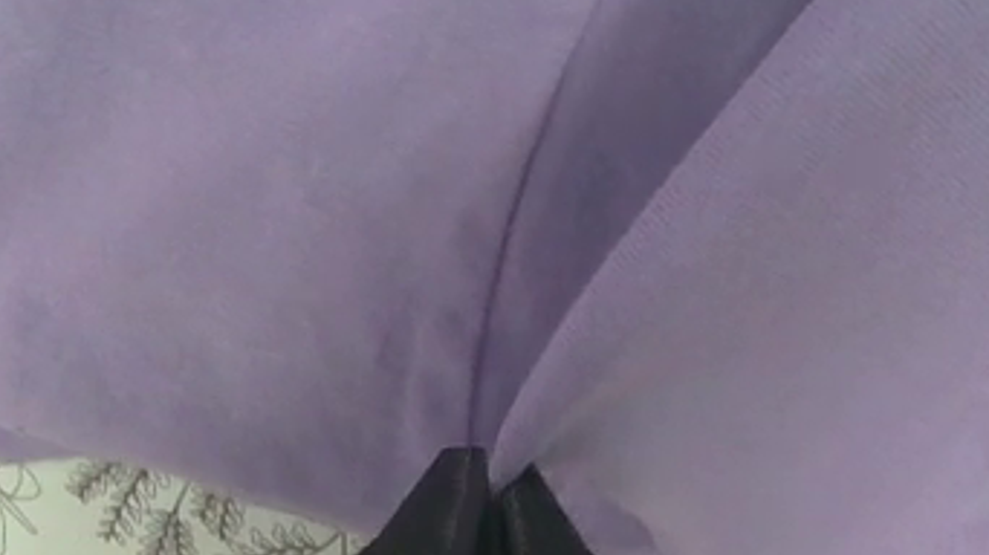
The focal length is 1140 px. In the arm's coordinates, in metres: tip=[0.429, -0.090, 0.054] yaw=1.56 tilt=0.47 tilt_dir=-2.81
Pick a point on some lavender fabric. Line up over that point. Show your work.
Lavender fabric: pixel (825, 96)
Going straight down, the gripper lands at: (498, 445)
Offset right in the image ≈ 0.039 m
Offset up in the image ≈ 0.047 m
Image right, in the arm's axes = (cos(yaw), sin(yaw)) = (cos(1.56), sin(1.56)) = (0.011, 1.000)
Image up, in the arm's axes = (-sin(yaw), cos(yaw)) = (-1.000, 0.011)
Move = offset right * image right + offset up * image up = 0.039 * (0.011, 1.000) + 0.047 * (-1.000, 0.011) = (-0.047, 0.040) m
Goal = tip + move = (0.429, -0.090) + (-0.047, 0.040) = (0.382, -0.050) m
Length of the move = sqrt((-0.047)^2 + 0.040^2) = 0.062 m
Lined up before the move (within 0.02 m)? 0.062 >= 0.02, so no
